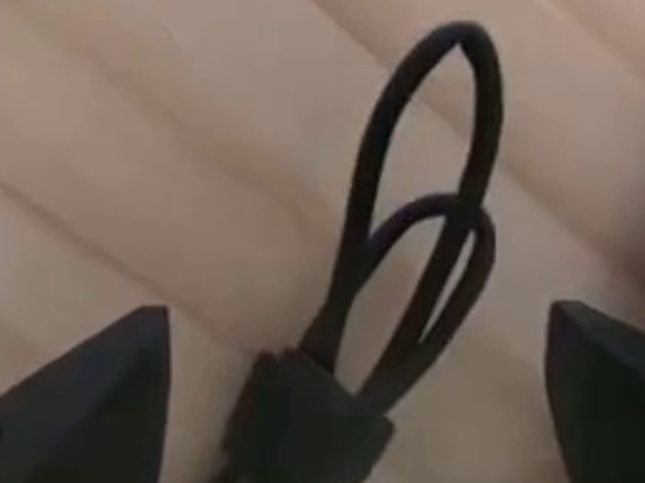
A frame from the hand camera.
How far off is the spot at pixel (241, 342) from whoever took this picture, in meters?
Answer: 0.131 meters.
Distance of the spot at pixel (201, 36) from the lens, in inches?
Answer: I'd estimate 5.1 inches.
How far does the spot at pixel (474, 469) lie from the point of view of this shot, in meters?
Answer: The depth is 0.139 meters.
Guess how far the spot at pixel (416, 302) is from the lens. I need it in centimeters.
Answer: That's 13.4 centimeters.
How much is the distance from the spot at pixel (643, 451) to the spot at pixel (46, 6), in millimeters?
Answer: 102 millimeters
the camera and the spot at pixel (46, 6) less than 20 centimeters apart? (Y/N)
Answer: Y.
